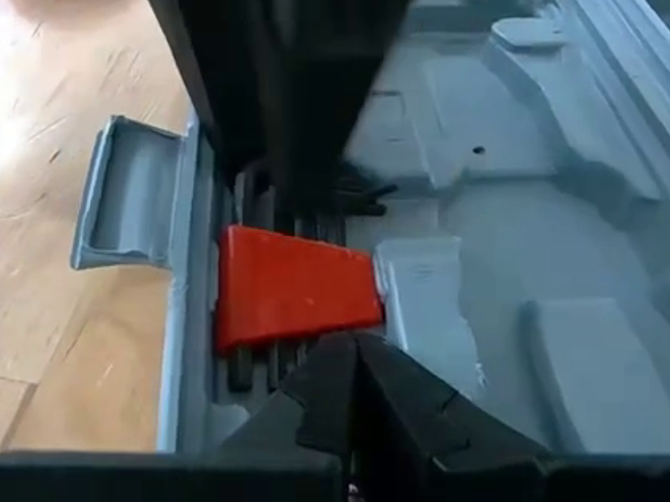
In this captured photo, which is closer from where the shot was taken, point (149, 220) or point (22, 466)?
point (22, 466)

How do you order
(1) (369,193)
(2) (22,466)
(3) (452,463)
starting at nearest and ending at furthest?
(2) (22,466)
(3) (452,463)
(1) (369,193)

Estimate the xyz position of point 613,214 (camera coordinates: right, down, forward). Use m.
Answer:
(0.069, -0.009, 0.132)

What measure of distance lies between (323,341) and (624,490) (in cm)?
6.4

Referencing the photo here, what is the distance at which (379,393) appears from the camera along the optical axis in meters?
0.078

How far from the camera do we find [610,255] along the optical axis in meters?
0.128

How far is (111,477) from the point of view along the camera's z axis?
3.4 centimetres

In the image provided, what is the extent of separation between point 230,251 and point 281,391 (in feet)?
0.126

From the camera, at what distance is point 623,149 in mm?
134

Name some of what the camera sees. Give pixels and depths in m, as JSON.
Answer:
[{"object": "red block", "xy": [295, 292], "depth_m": 0.104}]

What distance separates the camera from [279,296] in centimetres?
10.2

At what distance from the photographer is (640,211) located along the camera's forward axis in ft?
0.422

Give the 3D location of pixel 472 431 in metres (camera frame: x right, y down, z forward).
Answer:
(0.017, 0.022, 0.064)

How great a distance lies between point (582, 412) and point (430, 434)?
5.3 cm

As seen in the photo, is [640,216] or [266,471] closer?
[266,471]

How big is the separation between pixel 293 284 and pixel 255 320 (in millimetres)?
11

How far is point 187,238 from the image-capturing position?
0.328ft

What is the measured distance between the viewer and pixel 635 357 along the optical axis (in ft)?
0.359
